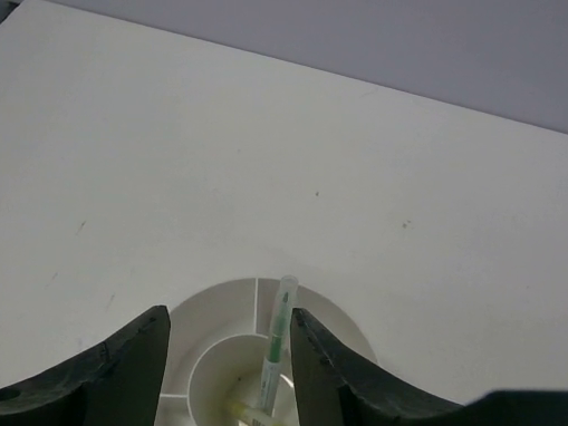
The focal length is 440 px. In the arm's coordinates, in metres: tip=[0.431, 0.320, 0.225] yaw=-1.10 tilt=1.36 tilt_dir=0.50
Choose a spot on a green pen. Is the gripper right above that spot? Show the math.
Green pen: at (276, 326)
Going straight down, the gripper lands at: (261, 382)
Offset right in the image ≈ 0.010 m
Offset up in the image ≈ 0.026 m
Image right, in the arm's axes = (cos(yaw), sin(yaw)) = (cos(-1.10), sin(-1.10)) = (0.454, -0.891)
Image up, in the arm's axes = (-sin(yaw), cos(yaw)) = (0.891, 0.454)
Move = offset right * image right + offset up * image up = 0.010 * (0.454, -0.891) + 0.026 * (0.891, 0.454) = (0.028, 0.003) m
Target = tip + move = (0.431, 0.320) + (0.028, 0.003) = (0.459, 0.323) m
Length of the move = sqrt(0.028^2 + 0.003^2) = 0.028 m
Lined up (within 0.02 m)? 0.028 >= 0.02, so no
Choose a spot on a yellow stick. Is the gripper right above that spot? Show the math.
Yellow stick: at (268, 424)
Going straight down, the gripper lands at: (261, 382)
Offset right in the image ≈ 0.004 m
Offset up in the image ≈ -0.022 m
Image right, in the arm's axes = (cos(yaw), sin(yaw)) = (cos(-1.10), sin(-1.10)) = (0.454, -0.891)
Image up, in the arm's axes = (-sin(yaw), cos(yaw)) = (0.891, 0.454)
Move = offset right * image right + offset up * image up = 0.004 * (0.454, -0.891) + (-0.022) * (0.891, 0.454) = (-0.018, -0.014) m
Target = tip + move = (0.431, 0.320) + (-0.018, -0.014) = (0.413, 0.306) m
Length of the move = sqrt((-0.018)^2 + (-0.014)^2) = 0.023 m
Lined up (within 0.02 m)? 0.023 >= 0.02, so no
